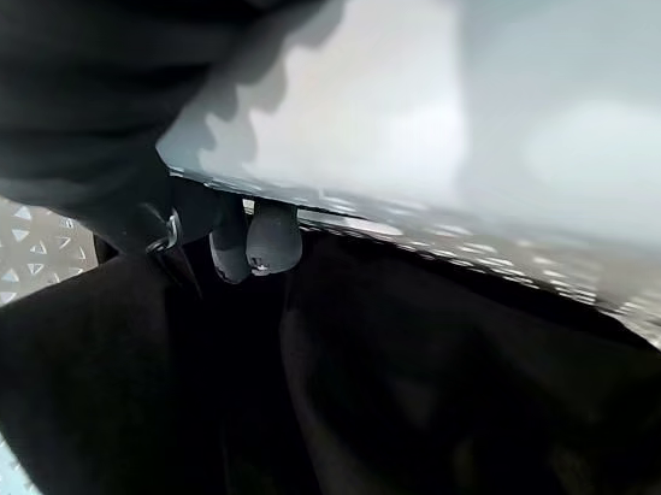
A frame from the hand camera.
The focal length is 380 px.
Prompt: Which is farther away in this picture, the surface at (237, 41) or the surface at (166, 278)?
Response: The surface at (166, 278) is more distant.

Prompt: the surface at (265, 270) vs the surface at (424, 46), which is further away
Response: The surface at (265, 270), I'd say.

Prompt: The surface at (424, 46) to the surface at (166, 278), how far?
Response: Roughly 4.1 inches.

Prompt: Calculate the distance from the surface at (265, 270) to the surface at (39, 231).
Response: The distance is about 4.5 inches.

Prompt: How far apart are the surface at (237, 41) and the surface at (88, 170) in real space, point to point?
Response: Roughly 1.3 inches.

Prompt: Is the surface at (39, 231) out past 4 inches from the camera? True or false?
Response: true

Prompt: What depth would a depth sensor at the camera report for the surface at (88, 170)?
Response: Around 2.4 inches.

